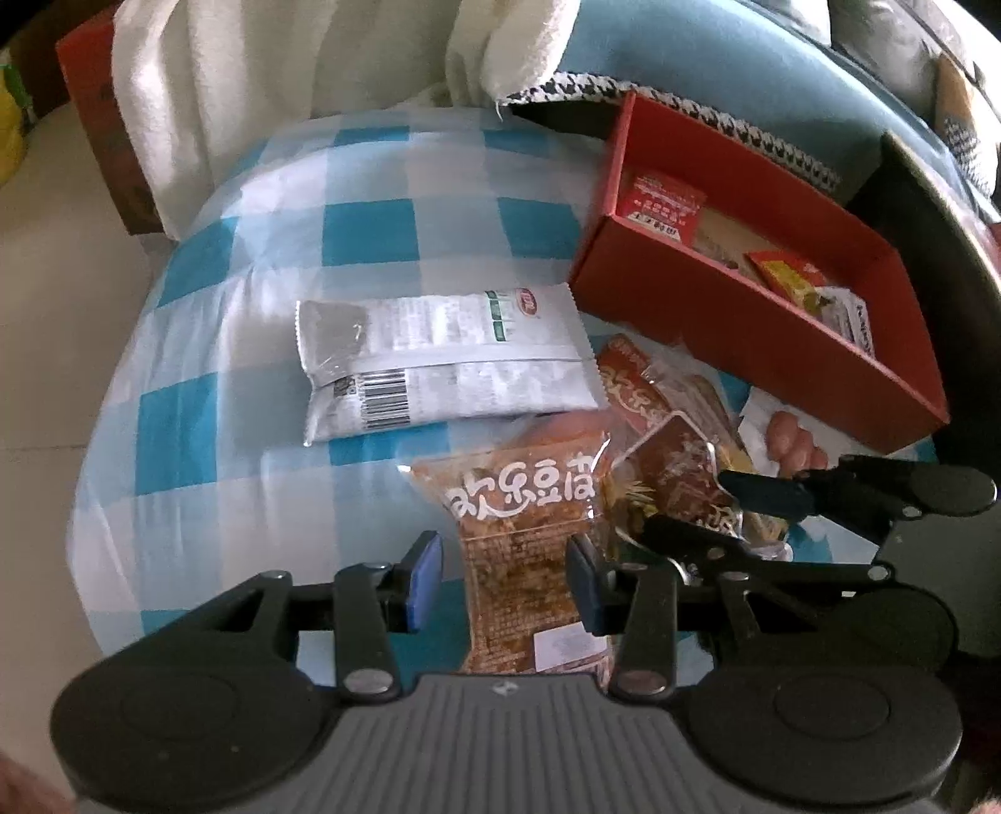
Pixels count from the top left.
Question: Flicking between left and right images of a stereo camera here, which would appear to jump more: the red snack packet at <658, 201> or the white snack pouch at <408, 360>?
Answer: The white snack pouch

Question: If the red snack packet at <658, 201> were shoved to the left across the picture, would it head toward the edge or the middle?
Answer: The middle

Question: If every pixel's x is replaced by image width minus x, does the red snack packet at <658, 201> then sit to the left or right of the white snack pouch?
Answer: Left

